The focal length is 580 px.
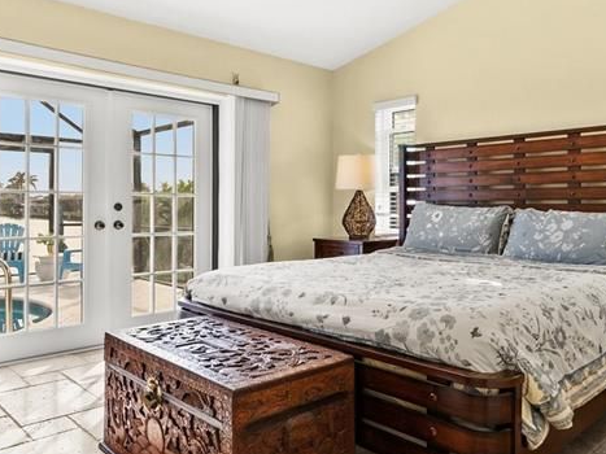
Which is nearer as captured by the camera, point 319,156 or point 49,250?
point 49,250

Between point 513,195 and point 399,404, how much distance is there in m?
2.49

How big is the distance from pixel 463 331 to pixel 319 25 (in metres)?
3.54

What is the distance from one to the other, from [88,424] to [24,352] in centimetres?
154

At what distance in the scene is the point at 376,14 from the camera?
4.68 m

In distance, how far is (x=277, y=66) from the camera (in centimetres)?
526

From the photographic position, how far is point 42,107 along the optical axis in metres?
4.21

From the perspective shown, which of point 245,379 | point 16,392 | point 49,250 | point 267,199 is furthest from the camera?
point 267,199

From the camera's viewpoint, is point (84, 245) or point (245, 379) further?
point (84, 245)

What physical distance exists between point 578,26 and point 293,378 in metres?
3.29

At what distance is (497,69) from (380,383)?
3074 millimetres

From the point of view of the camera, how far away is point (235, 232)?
4.94 meters

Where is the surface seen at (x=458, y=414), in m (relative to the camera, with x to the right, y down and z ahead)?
(0.52, 0.62, 1.87)

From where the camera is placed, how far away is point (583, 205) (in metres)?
3.75

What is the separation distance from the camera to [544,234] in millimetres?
3405

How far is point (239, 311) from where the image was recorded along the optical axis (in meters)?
2.86

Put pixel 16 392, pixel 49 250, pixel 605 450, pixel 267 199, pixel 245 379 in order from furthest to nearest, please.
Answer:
1. pixel 267 199
2. pixel 49 250
3. pixel 16 392
4. pixel 605 450
5. pixel 245 379

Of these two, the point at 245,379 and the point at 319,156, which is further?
the point at 319,156

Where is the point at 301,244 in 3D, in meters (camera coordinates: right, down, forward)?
(0.01, 0.16, 5.55)

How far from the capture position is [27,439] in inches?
113

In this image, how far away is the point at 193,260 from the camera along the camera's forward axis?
16.6 ft

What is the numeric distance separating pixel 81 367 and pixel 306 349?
2.37 m

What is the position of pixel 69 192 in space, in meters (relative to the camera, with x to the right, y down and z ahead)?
(-1.67, -0.25, 4.34)
